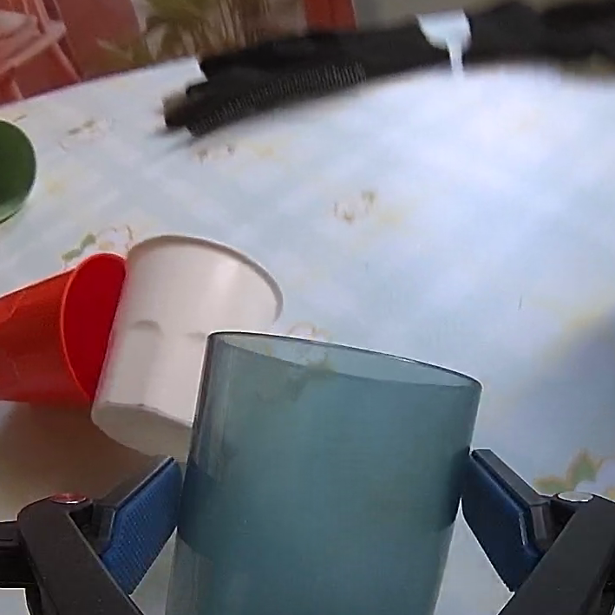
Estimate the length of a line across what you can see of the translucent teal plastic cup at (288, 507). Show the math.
True span ≈ 5.3 cm
Endpoints: (183, 489), (450, 535)
Apparent span = √((450 - 183)² + (535 - 489)²) = 271 px
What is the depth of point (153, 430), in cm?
21.4
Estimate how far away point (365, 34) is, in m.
0.45
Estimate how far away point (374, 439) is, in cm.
11.0
